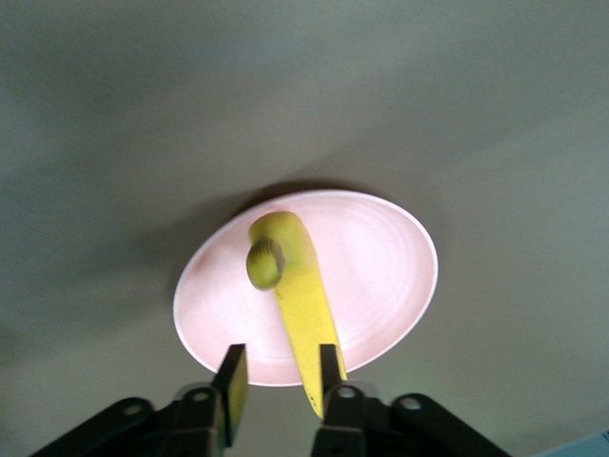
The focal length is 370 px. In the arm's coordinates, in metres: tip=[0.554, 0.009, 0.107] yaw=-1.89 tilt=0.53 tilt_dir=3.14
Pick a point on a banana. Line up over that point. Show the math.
Banana: pixel (296, 296)
Going straight down, the gripper lands at: (270, 292)
Offset right in the image ≈ 0.016 m
Offset up in the image ≈ -0.024 m
Image right, in the arm's axes = (cos(yaw), sin(yaw)) = (cos(-1.89), sin(-1.89)) = (-0.314, -0.949)
Image up, in the arm's axes = (-sin(yaw), cos(yaw)) = (0.949, -0.314)
Move = offset right * image right + offset up * image up = 0.016 * (-0.314, -0.949) + (-0.024) * (0.949, -0.314) = (-0.028, -0.008) m
Target = tip + move = (0.554, 0.009) + (-0.028, -0.008) = (0.526, 0.001) m
Length of the move = sqrt((-0.028)^2 + (-0.008)^2) = 0.029 m
Lined up before the move (within 0.02 m)? 0.029 >= 0.02, so no
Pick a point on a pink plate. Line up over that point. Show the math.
Pink plate: pixel (381, 268)
Going straight down, the gripper lands at: (270, 292)
Offset right in the image ≈ 0.089 m
Offset up in the image ≈ -0.045 m, ignoring height (the point only appears above the landing spot because of the viewpoint)
Image right, in the arm's axes = (cos(yaw), sin(yaw)) = (cos(-1.89), sin(-1.89)) = (-0.314, -0.949)
Image up, in the arm's axes = (-sin(yaw), cos(yaw)) = (0.949, -0.314)
Move = offset right * image right + offset up * image up = 0.089 * (-0.314, -0.949) + (-0.045) * (0.949, -0.314) = (-0.071, -0.070) m
Target = tip + move = (0.554, 0.009) + (-0.071, -0.070) = (0.483, -0.061) m
Length of the move = sqrt((-0.071)^2 + (-0.070)^2) = 0.100 m
Lined up before the move (within 0.02 m)? 0.100 >= 0.02, so no
